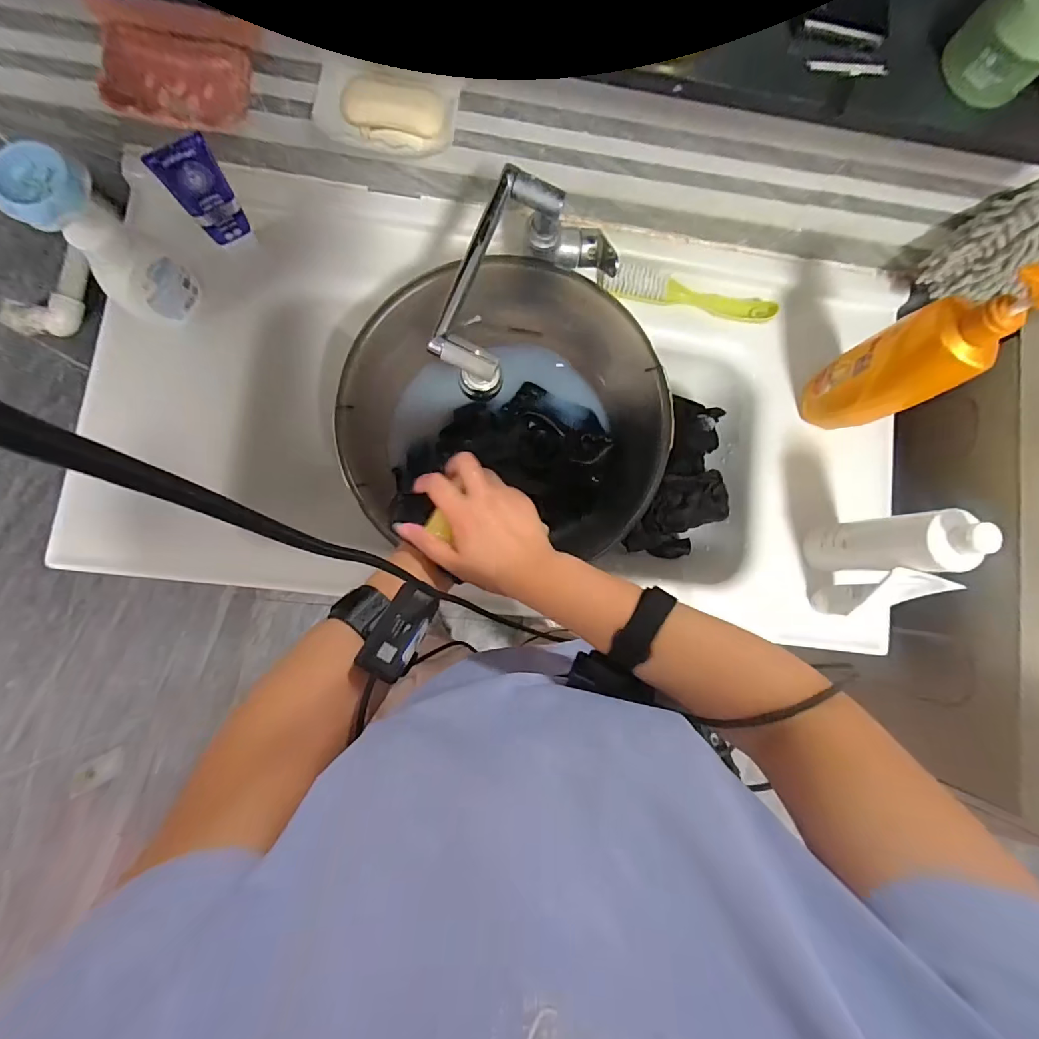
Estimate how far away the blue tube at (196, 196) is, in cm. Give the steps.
Edges: (171, 142), (228, 247)
Physical size ≈ 12.9 cm
Size in pixels = sqrt((228 - 171)^2 + (247 - 142)^2) = 119 px
Focal length ≈ 460 px
Distance = focal length * physical size / size in pixels = 460 * 12.9 / 119 = 49.9 cm
